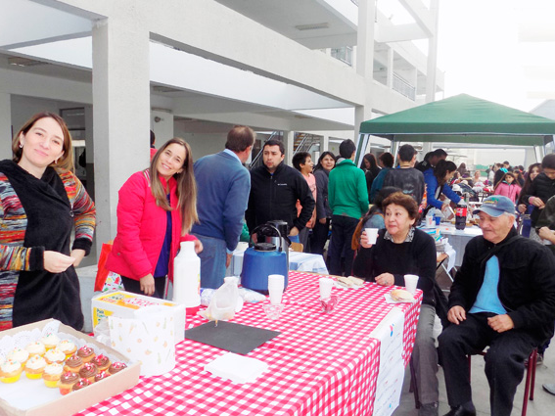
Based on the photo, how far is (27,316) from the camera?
1618 millimetres

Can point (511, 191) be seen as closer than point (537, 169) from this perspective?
No

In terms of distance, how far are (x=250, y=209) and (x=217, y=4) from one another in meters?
2.10

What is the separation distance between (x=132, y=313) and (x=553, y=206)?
11.4 feet

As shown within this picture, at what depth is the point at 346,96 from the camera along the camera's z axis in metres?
7.86

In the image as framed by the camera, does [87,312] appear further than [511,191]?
No

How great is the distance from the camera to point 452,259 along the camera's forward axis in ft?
14.7

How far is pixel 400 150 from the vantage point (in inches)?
186

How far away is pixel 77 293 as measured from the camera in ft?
6.05

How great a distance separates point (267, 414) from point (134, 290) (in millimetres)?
1496

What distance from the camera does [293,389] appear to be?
124cm

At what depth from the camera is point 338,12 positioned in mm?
8339

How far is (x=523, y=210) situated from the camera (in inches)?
207

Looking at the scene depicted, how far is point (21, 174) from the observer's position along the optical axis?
5.23 feet

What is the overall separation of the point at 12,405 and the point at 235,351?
0.69 meters

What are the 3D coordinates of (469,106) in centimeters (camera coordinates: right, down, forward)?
(236, -125, 547)

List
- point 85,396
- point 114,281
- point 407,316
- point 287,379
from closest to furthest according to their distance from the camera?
point 85,396
point 287,379
point 407,316
point 114,281

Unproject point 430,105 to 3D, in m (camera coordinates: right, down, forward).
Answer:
(2.02, -1.36, 5.88)

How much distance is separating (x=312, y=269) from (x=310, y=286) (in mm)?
1139

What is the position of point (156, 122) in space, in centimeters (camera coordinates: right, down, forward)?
(-300, -210, 1063)

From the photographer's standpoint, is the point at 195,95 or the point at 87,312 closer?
the point at 87,312

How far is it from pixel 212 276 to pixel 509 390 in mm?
1794

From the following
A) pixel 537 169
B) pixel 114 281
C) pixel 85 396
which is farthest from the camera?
pixel 537 169
